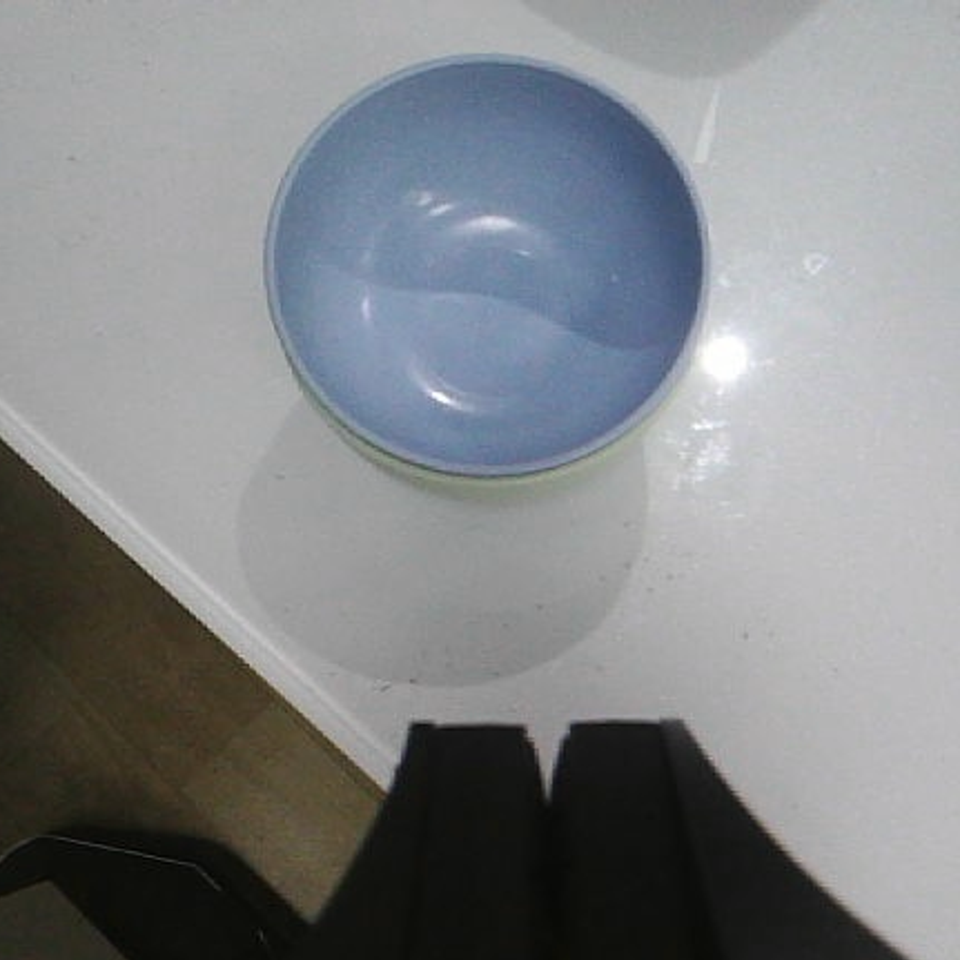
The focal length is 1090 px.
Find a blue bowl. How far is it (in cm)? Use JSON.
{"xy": [486, 228], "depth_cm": 39.4}
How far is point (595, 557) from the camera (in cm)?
37.8
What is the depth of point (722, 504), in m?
0.386
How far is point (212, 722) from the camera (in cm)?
113.2
